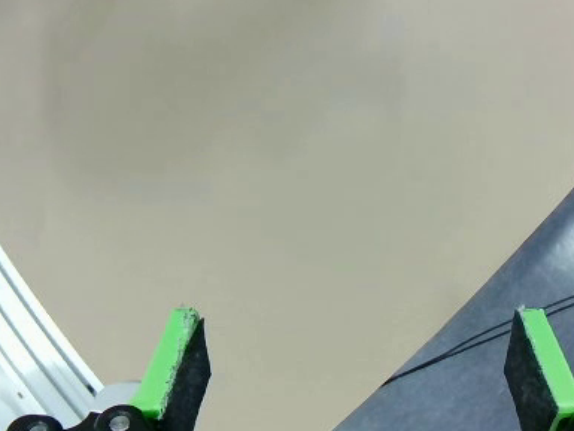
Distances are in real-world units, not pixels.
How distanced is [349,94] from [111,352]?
0.257 m

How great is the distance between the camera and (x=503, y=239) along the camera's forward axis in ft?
1.216

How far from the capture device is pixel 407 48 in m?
0.394

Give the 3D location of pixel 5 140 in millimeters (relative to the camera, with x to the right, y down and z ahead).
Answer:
(-231, -58, 401)

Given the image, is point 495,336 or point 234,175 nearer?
point 234,175

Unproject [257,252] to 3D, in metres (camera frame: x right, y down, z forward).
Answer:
(-0.021, 0.026, 0.379)

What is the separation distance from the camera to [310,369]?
36.6 cm

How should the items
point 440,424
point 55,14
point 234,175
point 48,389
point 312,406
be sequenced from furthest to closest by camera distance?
point 440,424
point 48,389
point 55,14
point 234,175
point 312,406

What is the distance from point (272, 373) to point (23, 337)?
311 millimetres

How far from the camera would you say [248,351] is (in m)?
0.370

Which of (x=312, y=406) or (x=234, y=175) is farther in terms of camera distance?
(x=234, y=175)

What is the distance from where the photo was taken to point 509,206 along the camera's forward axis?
1.226 feet

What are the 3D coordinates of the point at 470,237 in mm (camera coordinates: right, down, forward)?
(130, 17, 372)

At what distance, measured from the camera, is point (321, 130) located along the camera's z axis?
1.273ft

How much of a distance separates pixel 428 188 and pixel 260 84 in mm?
145

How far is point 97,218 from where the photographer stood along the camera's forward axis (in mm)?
388

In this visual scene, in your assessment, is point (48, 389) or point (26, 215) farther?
point (48, 389)

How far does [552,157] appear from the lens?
0.377 meters

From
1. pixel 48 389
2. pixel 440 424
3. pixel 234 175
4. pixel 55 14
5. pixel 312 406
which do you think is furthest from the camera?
pixel 440 424

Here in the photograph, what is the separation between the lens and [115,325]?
14.82 inches

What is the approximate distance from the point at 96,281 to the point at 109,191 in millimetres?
66

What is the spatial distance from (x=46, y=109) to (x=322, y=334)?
0.901 feet

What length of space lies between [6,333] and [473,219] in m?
0.480
